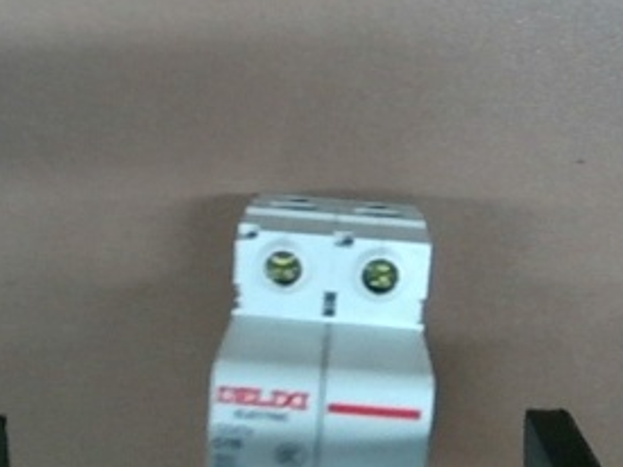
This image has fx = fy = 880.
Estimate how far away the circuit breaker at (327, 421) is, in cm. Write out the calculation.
True size ~ 3.7 cm
Endpoints: (208, 412), (430, 430)
Size in pixels = sqrt((430 - 208)**2 + (430 - 412)**2) = 223 px
Distance from the camera = focal length * true size / size in pixels = 880 * 3.7 / 223 = 14.6 cm
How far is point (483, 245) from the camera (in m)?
0.200
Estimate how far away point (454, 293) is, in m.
0.202
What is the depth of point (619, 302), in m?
0.200
